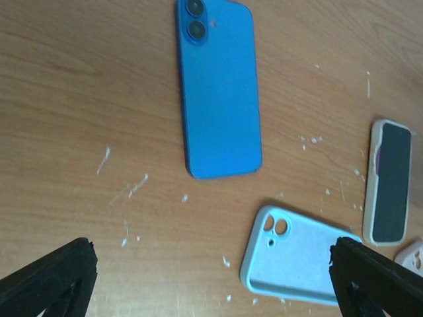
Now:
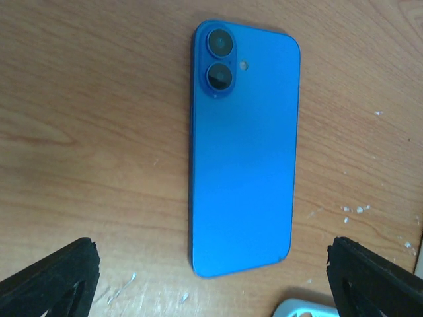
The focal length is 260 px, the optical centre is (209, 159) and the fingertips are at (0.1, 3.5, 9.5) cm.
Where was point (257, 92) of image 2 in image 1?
[224, 43]
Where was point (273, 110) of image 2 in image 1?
[237, 56]
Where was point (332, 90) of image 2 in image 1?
[280, 47]
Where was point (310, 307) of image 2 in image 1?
[283, 213]
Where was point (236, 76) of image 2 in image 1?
[208, 30]
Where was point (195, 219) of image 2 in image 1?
[188, 132]
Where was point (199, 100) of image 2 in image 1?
[184, 46]
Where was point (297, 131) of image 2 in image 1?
[256, 74]
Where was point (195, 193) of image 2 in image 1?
[187, 113]
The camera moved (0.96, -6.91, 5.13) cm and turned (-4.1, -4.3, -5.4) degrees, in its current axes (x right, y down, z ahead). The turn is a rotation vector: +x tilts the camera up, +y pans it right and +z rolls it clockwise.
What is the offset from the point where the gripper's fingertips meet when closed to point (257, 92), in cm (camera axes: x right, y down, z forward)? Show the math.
Same point in image 1: (224, 43)
Lens distortion: small
With the camera's turn undone = (224, 43) rotated by (4.1, 4.3, 5.4) degrees = (257, 22)
Parallax in y = 22 - 92 = -70 px
Pixels from centre = 22 - 159 = -137 px
Depth = (focal length * move down - pixels from centre * move ahead) / parallax = (260 * (-6.91) - (-137) * 5.13) / (-70) = (-1796.6 - (-702.81)) / (-70) = -1093.79 / (-70) = 15.6 cm
Right of the camera = (x - centre x) * depth / focal length = (257 - 209) * 15.6 / 260 = 2.9 cm
Down from the camera = (y - centre y) * depth / focal length = (92 - 159) * 15.6 / 260 = -4.0 cm
From the fingertips = (right, down, depth) - fingertips = (2.9, -4.0, 15.6) - (0.1, 3.5, 9.5) = (2.8, -7.5, 6.1) cm
Between the fingers? no
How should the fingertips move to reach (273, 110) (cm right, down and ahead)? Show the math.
Same point in image 1: (237, 56)
Lens distortion: small
With the camera's turn undone = (237, 56) rotated by (4.1, 4.3, 5.4) degrees = (269, 37)
Parallax in y = 37 - 110 = -73 px
Pixels from centre = 37 - 159 = -122 px
Depth = (focal length * move down - pixels from centre * move ahead) / parallax = (260 * (-6.91) - (-122) * 5.13) / (-73) = (-1796.6 - (-625.86)) / (-73) = -1170.74 / (-73) = 16.0 cm
Right of the camera = (x - centre x) * depth / focal length = (273 - 209) * 16.0 / 260 = 3.9 cm
Down from the camera = (y - centre y) * depth / focal length = (110 - 159) * 16.0 / 260 = -3.0 cm
From the fingertips = (right, down, depth) - fingertips = (3.9, -3.0, 16.0) - (0.1, 3.5, 9.5) = (3.8, -6.5, 6.5) cm
Between the fingers? no
